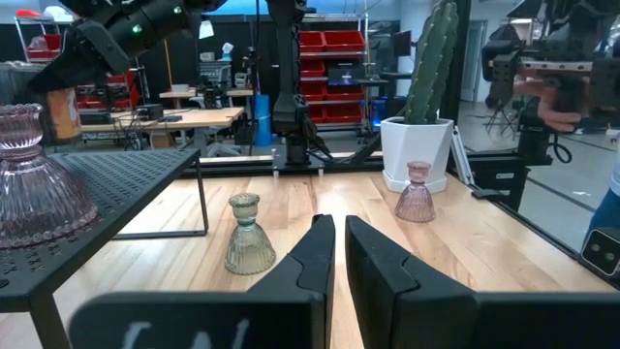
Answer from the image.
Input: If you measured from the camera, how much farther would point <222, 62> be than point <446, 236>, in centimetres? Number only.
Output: 381.4
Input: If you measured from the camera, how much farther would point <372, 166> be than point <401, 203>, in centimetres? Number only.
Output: 24.2
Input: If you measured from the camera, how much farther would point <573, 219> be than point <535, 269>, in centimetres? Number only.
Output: 167.9
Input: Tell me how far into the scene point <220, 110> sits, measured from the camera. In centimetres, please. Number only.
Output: 265.5
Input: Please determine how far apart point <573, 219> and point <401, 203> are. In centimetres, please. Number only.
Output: 222.0
